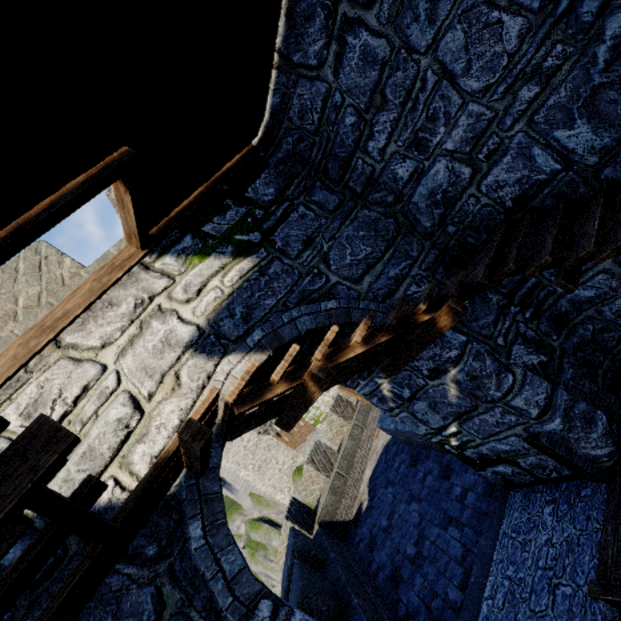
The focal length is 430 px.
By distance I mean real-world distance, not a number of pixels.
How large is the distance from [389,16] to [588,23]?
174 centimetres

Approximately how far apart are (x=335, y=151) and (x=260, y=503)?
39.0 metres

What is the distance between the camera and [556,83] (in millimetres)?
3617

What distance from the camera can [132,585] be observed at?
137 inches

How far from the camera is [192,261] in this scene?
4857 mm

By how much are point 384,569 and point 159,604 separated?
24.2 feet

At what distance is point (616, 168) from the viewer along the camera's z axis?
3.86 meters

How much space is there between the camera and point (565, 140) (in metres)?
3.92

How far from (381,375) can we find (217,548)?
3038 millimetres

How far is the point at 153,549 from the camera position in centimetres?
361

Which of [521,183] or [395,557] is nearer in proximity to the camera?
[521,183]

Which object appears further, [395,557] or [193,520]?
[395,557]

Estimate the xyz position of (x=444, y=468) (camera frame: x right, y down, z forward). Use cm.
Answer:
(302, 351, 946)

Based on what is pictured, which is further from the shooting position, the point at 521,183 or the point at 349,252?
the point at 349,252

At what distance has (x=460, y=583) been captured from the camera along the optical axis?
660 cm

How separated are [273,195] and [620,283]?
4342 millimetres

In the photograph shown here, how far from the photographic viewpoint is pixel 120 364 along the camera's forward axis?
4.20m

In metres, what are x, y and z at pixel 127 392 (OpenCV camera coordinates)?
(-1.67, 0.74, 4.10)

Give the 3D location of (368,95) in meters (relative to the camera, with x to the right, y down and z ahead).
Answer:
(0.66, -2.42, 4.67)

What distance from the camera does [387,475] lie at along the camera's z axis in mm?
12973

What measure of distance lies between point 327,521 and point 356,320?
10.7 metres

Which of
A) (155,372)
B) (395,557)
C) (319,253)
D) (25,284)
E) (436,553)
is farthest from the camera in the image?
(395,557)

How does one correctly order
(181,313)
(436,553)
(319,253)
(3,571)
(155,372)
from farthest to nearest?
(436,553) → (319,253) → (181,313) → (155,372) → (3,571)
